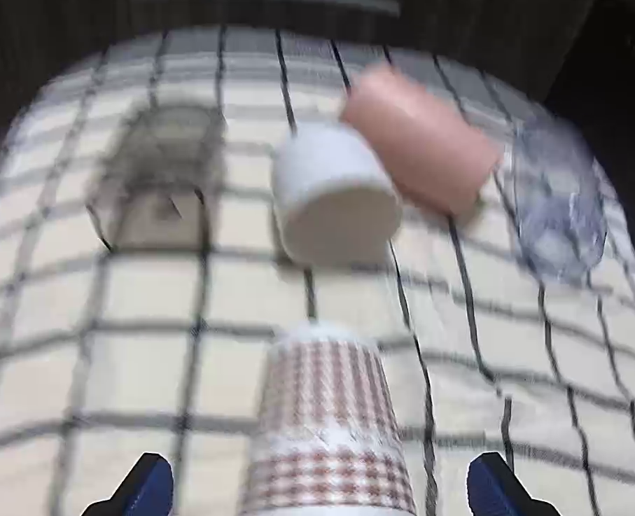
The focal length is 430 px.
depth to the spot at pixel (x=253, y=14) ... 0.85 meters
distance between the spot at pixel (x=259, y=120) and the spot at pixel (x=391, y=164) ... 0.12 meters
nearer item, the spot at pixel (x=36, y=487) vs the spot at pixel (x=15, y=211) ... the spot at pixel (x=36, y=487)
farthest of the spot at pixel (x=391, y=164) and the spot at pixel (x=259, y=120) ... the spot at pixel (x=259, y=120)
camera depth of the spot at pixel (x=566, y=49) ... 0.82 meters
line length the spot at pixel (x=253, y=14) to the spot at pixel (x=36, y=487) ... 0.96 meters
